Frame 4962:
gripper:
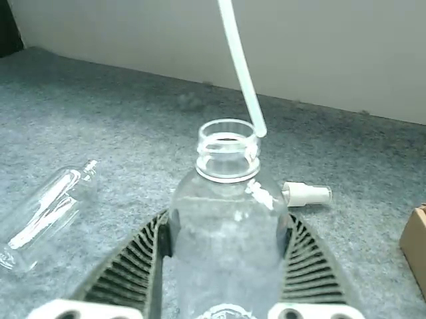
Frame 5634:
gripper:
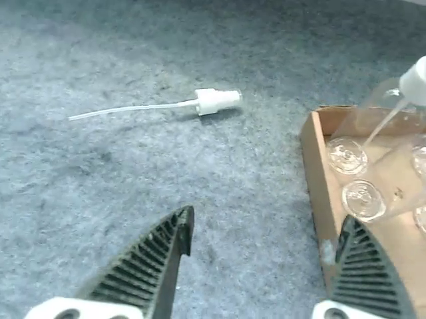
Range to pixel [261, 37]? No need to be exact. Approximately 323 mm
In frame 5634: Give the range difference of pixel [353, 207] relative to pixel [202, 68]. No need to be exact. Approximately -49 mm
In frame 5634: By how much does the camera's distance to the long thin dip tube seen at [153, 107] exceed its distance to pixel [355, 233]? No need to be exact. Approximately 167 mm
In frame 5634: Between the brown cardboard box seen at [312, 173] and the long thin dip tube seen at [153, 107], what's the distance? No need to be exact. Approximately 156 mm
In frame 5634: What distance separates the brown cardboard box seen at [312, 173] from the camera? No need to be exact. Approximately 247 mm
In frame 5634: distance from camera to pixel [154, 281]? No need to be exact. Approximately 88 mm
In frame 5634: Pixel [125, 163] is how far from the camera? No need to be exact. Approximately 258 mm
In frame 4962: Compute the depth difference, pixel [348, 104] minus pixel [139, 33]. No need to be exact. Approximately -87 mm
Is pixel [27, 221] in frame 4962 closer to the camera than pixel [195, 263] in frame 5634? No
